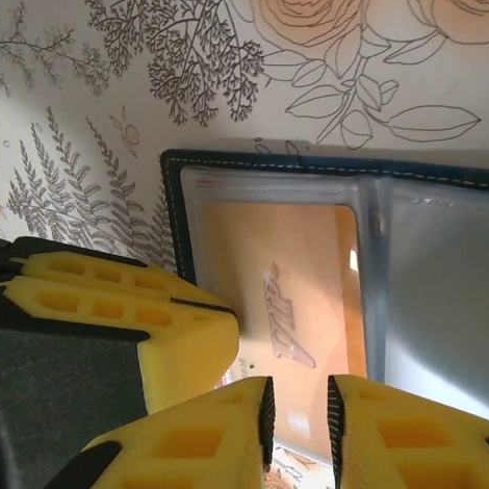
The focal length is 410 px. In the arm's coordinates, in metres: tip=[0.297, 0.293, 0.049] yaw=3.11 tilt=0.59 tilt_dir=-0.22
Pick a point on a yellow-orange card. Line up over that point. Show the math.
Yellow-orange card: pixel (289, 290)
Where the gripper would land: (348, 342)
Gap right in the picture ≈ -0.020 m
Gap up in the picture ≈ 0.010 m
Picture right, in the arm's axes = (cos(yaw), sin(yaw)) = (cos(3.11), sin(3.11)) = (-1.000, 0.032)
Picture up, in the arm's axes = (-sin(yaw), cos(yaw)) = (-0.032, -1.000)
Move = gap right × picture right + gap up × picture up = -0.020 × (-1.000, 0.032) + 0.010 × (-0.032, -1.000) = (0.020, -0.011) m
Target = tip + move = (0.297, 0.293) + (0.020, -0.011) = (0.317, 0.282) m
Distance to move = √(0.020² + (-0.011)²) = 0.023 m
Lined up before moving (within 0.02 m)? 0.023 ≥ 0.02, so no
